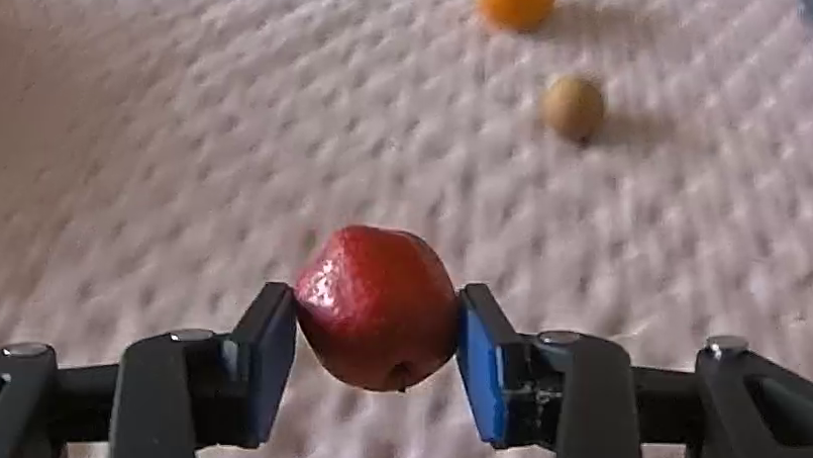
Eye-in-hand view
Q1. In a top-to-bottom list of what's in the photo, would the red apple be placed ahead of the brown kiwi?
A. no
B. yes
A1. A.

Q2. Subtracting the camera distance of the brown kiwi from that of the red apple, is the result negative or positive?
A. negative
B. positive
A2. A.

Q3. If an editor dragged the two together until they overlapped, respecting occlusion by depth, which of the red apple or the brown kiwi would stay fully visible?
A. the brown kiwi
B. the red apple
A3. B.

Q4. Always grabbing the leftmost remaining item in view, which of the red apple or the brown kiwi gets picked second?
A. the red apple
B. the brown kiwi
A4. B.

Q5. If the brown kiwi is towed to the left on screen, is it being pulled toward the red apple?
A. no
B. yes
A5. B.

